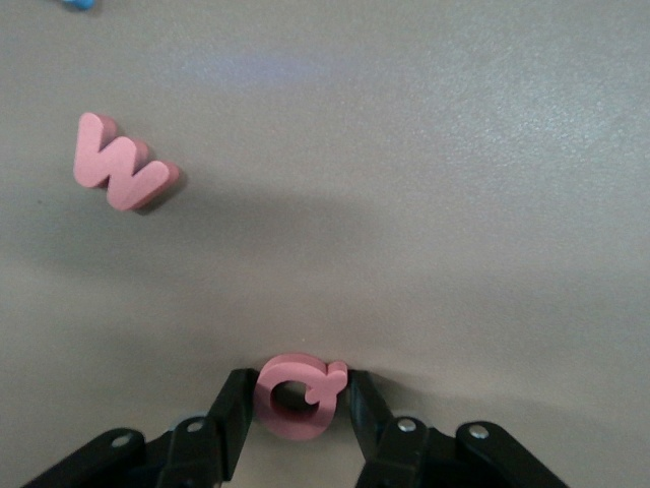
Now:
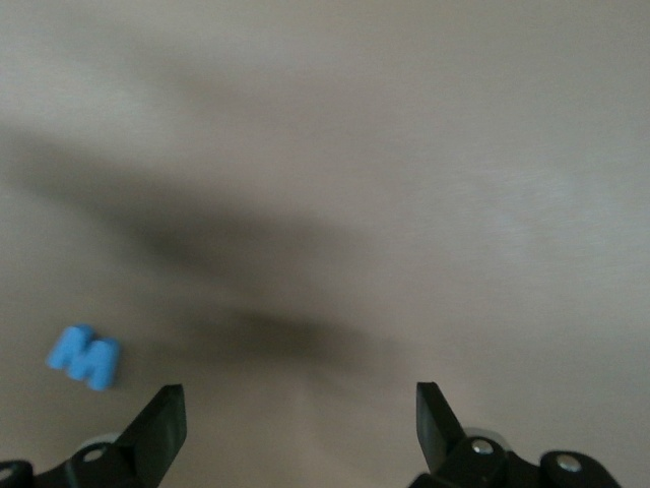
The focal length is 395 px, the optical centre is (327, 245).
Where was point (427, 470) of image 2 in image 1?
on the gripper
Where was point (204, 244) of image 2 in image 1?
out of view
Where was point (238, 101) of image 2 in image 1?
out of view
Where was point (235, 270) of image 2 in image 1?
out of view
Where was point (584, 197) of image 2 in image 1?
out of view
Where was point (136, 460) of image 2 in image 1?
on the gripper
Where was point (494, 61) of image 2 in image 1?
out of view
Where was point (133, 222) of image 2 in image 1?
out of view
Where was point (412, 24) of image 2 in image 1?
out of view
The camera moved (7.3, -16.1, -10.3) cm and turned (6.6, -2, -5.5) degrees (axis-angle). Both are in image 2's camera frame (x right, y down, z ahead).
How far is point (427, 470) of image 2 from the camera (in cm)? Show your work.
Match in image 1: it moves with the camera, so can't triangulate
Depth ≈ 22.9 cm
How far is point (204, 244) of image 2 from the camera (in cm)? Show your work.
Match in image 1: out of view, so can't triangulate
Depth ≈ 23.7 cm
